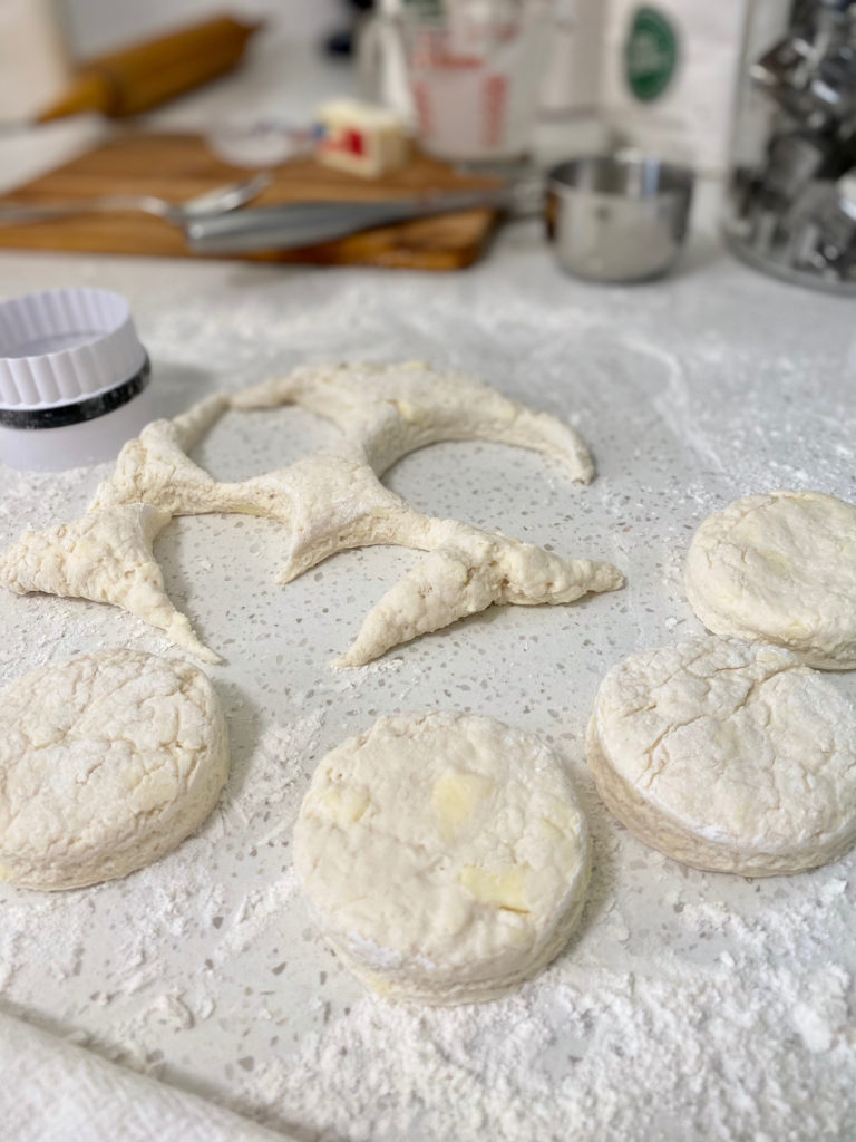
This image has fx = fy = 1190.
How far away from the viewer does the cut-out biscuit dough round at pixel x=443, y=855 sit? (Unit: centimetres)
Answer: 29.7 cm.
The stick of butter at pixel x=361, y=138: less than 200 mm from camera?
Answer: No.
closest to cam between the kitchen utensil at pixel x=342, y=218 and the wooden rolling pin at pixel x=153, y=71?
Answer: The kitchen utensil.
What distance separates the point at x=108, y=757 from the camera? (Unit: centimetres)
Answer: 31.3 cm.
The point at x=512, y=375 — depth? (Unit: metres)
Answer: 0.448 m.
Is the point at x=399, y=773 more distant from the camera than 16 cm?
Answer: Yes.
